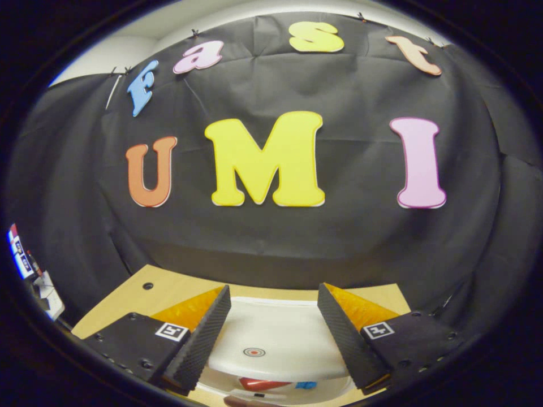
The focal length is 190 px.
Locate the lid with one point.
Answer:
[278, 333]

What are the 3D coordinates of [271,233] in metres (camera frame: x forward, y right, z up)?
(0.545, -0.001, -0.103)

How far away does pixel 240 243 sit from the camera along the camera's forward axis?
573 millimetres

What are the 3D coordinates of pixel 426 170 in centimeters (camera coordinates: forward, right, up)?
(35.5, 43.2, 11.0)

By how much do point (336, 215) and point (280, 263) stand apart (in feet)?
0.82

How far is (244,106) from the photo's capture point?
46.1cm

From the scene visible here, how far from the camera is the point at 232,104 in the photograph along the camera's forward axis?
0.47m

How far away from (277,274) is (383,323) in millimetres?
555

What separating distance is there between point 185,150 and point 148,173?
210 mm

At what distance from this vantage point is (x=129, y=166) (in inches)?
23.39

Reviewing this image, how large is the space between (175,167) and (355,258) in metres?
0.70

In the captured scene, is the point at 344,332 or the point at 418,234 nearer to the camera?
the point at 344,332

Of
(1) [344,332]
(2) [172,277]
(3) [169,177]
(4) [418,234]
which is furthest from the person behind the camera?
(2) [172,277]

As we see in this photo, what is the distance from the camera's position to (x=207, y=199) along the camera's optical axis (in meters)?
0.57

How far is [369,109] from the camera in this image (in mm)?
381

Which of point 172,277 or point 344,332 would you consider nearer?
point 344,332

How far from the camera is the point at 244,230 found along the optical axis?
56.3 cm

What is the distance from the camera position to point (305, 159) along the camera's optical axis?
0.46m
